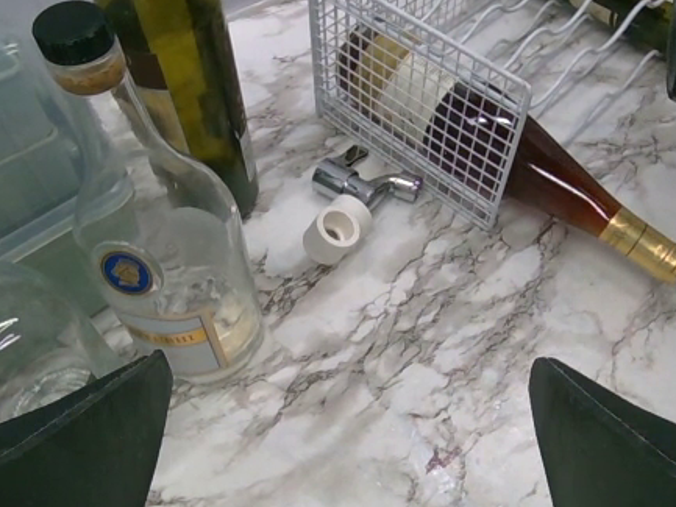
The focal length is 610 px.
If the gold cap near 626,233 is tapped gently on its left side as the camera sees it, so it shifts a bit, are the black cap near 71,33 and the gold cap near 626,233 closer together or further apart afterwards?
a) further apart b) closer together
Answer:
a)
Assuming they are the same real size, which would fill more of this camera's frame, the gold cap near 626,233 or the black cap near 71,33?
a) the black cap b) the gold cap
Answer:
a)
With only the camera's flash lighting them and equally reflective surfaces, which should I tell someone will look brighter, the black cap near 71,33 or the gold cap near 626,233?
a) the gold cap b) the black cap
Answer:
b)
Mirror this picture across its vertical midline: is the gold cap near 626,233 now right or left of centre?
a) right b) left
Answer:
b)
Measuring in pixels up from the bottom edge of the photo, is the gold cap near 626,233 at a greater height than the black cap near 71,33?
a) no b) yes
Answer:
a)
